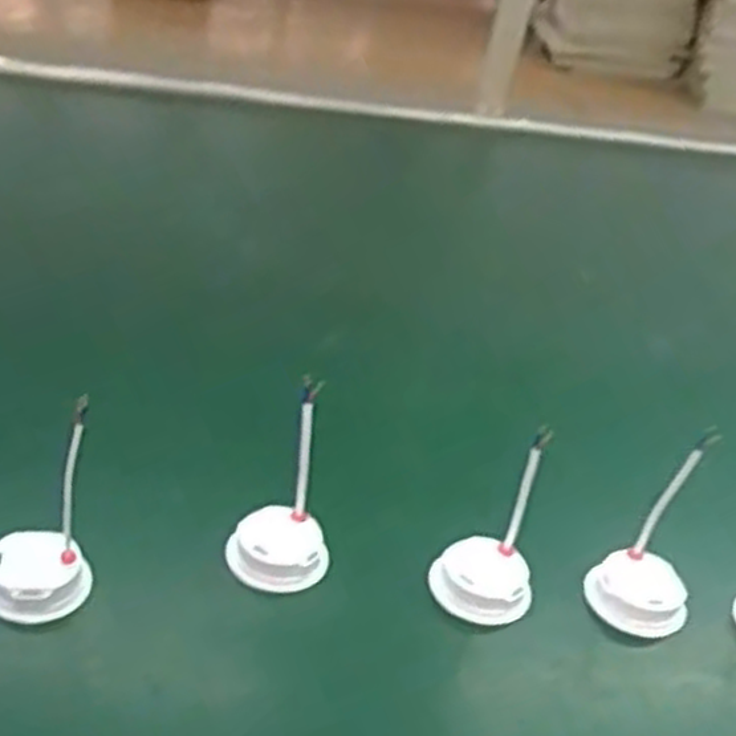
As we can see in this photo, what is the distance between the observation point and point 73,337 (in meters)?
1.642

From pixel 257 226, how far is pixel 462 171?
32.7 cm

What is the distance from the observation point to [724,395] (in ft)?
3.110

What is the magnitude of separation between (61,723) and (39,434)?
518mm

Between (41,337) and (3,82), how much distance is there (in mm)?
404

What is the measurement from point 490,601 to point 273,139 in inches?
41.43

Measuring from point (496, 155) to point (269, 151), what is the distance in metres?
0.347

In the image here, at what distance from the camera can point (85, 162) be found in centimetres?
153.1

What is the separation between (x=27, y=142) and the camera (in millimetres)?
1496

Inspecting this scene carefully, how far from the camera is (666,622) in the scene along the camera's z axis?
0.688 metres

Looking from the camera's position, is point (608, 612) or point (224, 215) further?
point (224, 215)

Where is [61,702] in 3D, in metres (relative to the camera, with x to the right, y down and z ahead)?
(-0.481, 0.523, 1.435)

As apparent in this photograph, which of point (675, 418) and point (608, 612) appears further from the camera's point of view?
point (675, 418)

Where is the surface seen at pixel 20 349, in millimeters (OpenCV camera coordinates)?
(-592, -30, 1623)

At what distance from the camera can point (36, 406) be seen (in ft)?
5.487

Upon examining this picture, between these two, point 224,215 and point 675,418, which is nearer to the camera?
point 675,418

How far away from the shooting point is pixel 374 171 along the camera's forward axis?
5.060 ft

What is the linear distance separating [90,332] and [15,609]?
1107 mm

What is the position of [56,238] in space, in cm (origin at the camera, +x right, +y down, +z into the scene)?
(-50.6, -20.7, 157.3)

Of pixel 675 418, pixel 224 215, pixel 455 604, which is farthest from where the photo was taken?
pixel 224 215

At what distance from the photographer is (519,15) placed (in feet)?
4.952

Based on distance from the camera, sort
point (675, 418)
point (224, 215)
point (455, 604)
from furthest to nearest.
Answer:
point (224, 215) > point (675, 418) > point (455, 604)

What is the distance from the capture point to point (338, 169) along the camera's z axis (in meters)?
1.570
